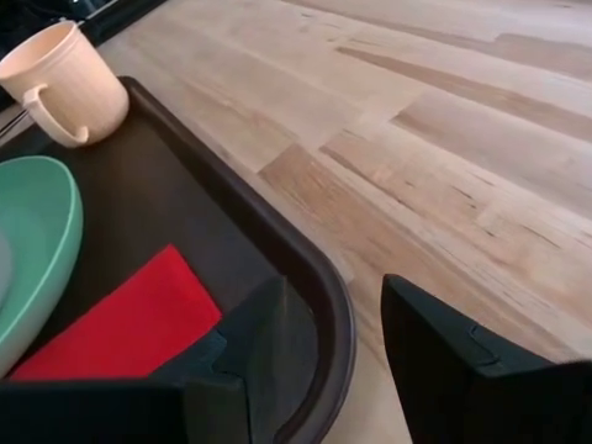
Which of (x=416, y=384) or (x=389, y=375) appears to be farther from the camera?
(x=389, y=375)

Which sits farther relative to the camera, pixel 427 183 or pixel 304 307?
pixel 427 183

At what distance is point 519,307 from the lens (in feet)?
0.568

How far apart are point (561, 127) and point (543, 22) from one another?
0.109m

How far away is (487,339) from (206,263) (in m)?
0.201

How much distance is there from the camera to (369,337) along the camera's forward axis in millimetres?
188

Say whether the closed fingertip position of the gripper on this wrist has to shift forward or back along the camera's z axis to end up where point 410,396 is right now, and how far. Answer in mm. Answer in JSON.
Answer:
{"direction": "back", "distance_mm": 27}

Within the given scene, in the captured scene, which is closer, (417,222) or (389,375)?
(389,375)

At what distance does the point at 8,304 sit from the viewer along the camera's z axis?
281 mm

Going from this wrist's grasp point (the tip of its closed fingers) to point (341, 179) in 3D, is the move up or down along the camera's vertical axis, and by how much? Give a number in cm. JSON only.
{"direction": "up", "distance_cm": 4.6}

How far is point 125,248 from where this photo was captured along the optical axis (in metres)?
0.284

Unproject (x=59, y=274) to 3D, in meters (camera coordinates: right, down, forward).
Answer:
(-0.149, 0.033, 0.250)

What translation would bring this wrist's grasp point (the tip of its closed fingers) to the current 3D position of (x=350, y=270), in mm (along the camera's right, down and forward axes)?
(19, 7, 104)

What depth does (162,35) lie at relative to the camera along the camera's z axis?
1.738 feet

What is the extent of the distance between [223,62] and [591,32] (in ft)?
1.033

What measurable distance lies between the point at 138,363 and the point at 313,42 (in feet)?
1.024

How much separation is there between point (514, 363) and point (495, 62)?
27.1cm

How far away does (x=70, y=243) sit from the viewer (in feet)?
0.858

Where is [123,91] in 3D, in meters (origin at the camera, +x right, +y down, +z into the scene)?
(-0.173, -0.130, 0.397)

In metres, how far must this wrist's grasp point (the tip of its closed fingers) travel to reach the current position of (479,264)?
0.113

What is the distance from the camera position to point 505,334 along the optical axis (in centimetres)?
16.9

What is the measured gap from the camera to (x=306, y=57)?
364 millimetres

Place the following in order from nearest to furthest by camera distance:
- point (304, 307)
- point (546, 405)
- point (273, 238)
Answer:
point (546, 405) < point (304, 307) < point (273, 238)

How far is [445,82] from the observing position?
27.8 cm

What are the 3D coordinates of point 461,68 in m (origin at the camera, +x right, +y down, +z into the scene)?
(0.117, -0.109, 0.282)

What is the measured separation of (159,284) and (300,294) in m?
0.091

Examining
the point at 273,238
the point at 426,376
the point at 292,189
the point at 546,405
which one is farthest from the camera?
the point at 292,189
